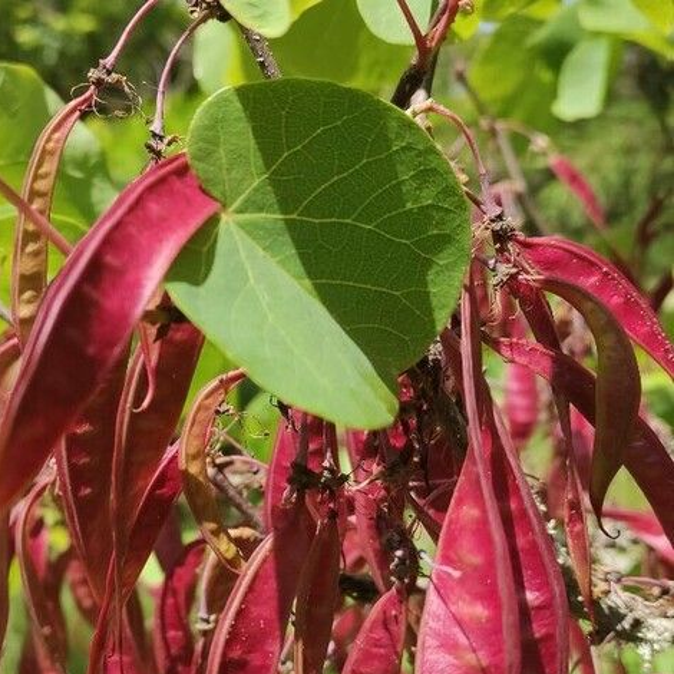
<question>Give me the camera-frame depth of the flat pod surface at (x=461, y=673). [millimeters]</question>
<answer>344 millimeters from the camera.</answer>
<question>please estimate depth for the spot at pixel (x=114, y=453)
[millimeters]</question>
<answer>Somewhere near 369 millimeters.</answer>
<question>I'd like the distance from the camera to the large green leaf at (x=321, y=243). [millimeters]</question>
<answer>Estimated at 359 millimeters.</answer>
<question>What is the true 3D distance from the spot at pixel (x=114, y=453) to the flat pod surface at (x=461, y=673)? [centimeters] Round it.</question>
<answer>Around 8 centimeters.</answer>
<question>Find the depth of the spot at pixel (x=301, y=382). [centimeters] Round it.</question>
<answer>It's roughly 34 centimeters from the lens.</answer>
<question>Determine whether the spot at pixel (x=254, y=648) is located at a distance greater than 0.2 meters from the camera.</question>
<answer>yes</answer>
